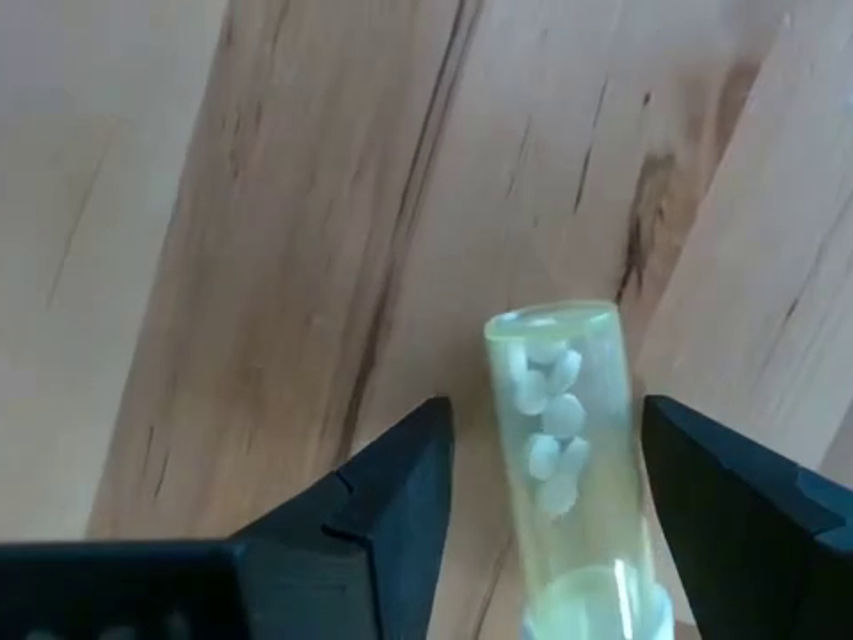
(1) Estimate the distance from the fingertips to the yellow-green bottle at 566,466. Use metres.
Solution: 0.01m
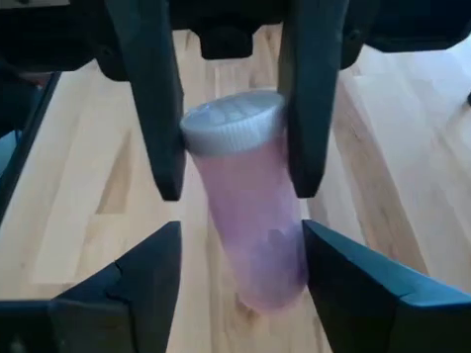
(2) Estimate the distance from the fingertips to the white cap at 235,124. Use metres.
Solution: 0.05m
